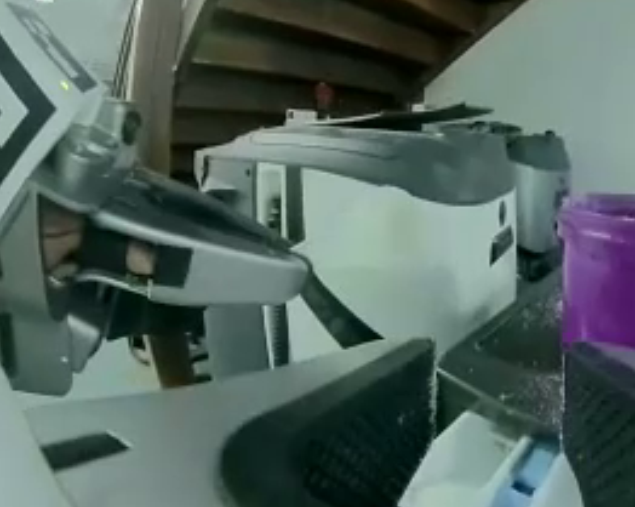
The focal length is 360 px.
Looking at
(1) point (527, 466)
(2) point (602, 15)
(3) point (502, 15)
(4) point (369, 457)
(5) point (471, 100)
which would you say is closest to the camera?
(4) point (369, 457)

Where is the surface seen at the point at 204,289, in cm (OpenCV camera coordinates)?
(-5.1, 1.7, 18.2)

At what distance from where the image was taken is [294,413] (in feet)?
0.269

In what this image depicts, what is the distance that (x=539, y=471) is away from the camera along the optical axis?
271 millimetres

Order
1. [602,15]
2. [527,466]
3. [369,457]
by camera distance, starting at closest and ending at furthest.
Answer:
[369,457] → [527,466] → [602,15]

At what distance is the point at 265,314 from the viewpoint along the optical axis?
76.9 centimetres

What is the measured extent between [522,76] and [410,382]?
71.11 inches

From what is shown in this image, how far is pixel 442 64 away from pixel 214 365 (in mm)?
1711

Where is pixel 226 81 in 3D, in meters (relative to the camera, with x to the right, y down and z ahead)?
(-0.445, -0.726, 1.624)

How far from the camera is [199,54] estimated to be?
1.361 metres

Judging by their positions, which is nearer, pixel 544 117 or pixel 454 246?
pixel 454 246

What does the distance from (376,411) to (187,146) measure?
6.345ft

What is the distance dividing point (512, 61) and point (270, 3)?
114.1 centimetres

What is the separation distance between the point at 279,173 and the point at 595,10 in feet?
5.016

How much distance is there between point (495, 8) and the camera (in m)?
1.388

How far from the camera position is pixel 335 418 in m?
0.085

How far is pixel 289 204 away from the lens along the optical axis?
26.50 inches

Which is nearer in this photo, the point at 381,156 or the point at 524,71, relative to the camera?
the point at 381,156

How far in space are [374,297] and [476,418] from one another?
299 mm

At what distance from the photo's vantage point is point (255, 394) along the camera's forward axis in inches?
3.53

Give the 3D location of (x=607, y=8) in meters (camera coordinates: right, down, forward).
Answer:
(1.145, -1.041, 0.977)

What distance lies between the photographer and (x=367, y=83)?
1797 mm

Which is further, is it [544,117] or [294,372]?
[544,117]
